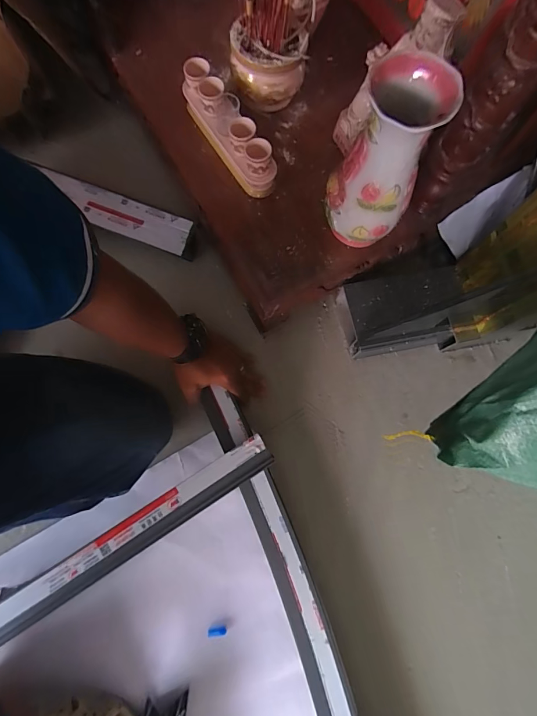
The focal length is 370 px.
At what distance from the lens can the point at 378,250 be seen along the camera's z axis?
0.63 meters

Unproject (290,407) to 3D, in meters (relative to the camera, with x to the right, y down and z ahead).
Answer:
(0.038, 0.086, 0.657)

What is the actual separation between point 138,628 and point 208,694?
141 millimetres

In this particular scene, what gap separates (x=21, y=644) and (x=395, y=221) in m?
0.82

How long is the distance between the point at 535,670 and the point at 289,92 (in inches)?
39.73

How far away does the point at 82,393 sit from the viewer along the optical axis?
471 mm

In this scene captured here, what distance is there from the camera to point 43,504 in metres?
0.44

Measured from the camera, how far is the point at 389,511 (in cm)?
61.2

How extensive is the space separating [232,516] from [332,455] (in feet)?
0.63

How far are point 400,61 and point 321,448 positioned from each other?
1.750ft

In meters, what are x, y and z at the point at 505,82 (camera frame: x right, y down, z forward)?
(0.261, -0.302, 0.410)

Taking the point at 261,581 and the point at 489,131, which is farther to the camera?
the point at 261,581

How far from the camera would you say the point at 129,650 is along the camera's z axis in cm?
55.4

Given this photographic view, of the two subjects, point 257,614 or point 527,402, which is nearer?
point 527,402

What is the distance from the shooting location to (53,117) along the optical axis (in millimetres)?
726

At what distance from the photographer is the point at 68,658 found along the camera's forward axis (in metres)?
0.55

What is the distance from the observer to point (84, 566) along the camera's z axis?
1.592 ft

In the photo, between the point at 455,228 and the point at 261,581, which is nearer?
the point at 261,581

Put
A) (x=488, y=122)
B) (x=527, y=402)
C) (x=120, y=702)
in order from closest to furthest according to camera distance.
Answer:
(x=527, y=402), (x=488, y=122), (x=120, y=702)

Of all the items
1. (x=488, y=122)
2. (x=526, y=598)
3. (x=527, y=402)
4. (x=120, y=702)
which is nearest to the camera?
(x=527, y=402)

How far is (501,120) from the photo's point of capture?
0.46 m

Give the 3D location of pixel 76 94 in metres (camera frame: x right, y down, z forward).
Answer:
(-0.368, -0.505, 0.715)

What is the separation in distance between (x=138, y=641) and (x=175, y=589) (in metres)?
0.08
